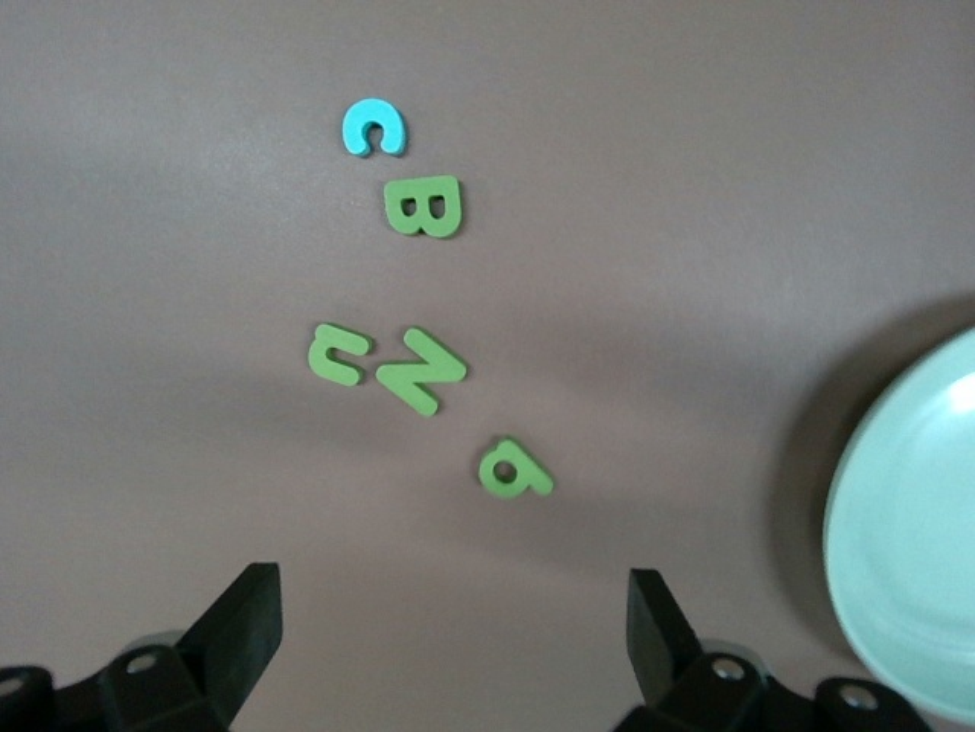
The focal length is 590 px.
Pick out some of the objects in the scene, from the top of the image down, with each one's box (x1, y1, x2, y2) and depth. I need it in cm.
blue foam letter: [343, 98, 407, 157]; 24.0 cm
green foam letter: [384, 175, 462, 238]; 25.1 cm
green foam letter: [308, 323, 373, 386]; 25.8 cm
green foam letter: [376, 328, 466, 416]; 26.1 cm
light blue plate: [824, 329, 975, 723]; 27.8 cm
green foam letter: [478, 438, 555, 499]; 27.7 cm

